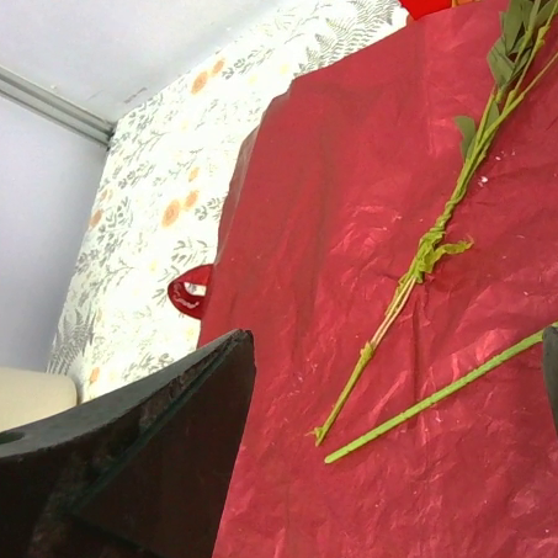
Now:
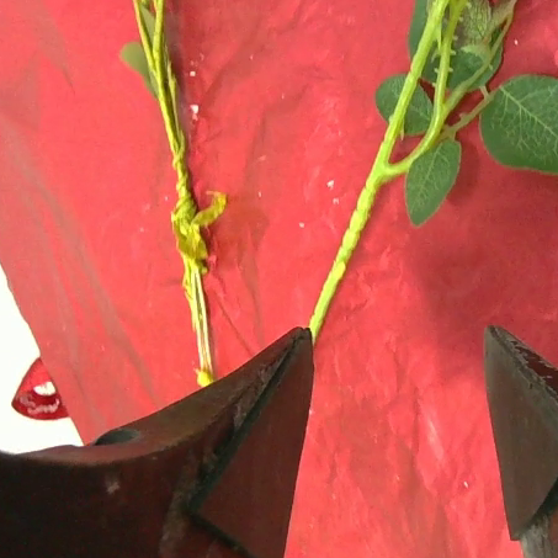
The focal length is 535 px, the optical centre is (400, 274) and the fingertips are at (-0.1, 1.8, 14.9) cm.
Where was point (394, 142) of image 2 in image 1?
out of view
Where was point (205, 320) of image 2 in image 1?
[396, 313]
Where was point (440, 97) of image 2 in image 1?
out of view
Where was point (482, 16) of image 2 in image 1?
out of view
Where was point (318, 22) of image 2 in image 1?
out of view
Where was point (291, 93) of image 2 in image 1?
out of view
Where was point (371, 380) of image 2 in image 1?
[512, 421]
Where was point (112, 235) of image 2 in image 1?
[360, 219]
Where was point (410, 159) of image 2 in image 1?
out of view
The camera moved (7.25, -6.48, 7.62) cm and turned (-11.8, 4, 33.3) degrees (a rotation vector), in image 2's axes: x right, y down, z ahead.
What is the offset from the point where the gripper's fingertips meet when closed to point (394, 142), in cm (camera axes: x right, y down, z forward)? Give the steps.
Same point in image 1: out of view, so can't triangulate
Depth ≈ 18.6 cm
Right of the camera = (x − centre x) × depth / focal length = (394 − 400) × 18.6 / 535 = -0.2 cm
Down from the camera = (y − centre y) × depth / focal length = (142 − 274) × 18.6 / 535 = -4.6 cm
Offset = (right, down, depth) − fingertips = (-0.2, -4.6, 18.6) − (-0.1, 1.8, 14.9) = (-0.1, -6.4, 3.7) cm
Between the fingers? no
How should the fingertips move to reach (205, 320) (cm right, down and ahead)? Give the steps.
Same point in image 1: (396, 313)
Lens distortion: small
Corrected for the turn = (396, 313) rotated by (11.8, -4, -33.3) degrees = (351, 215)
Disparity in x = 351 − 205 = 146 px
Pixels from centre = 351 − 400 = -49 px
Depth = (focal length × move right − pixels from centre × move ahead) / disparity = (535 × 7.25 − (-49) × 7.62) / 146 = (3878.75 − (-373.38)) / 146 = 4252.13 / 146 = 29.1 cm
Right of the camera = (x − centre x) × depth / focal length = (205 − 400) × 29.1 / 535 = -10.6 cm
Down from the camera = (y − centre y) × depth / focal length = (320 − 274) × 29.1 / 535 = 2.5 cm
Offset = (right, down, depth) − fingertips = (-10.6, 2.5, 29.1) − (-0.1, 1.8, 14.9) = (-10.5, 0.7, 14.2) cm
Between the fingers? no
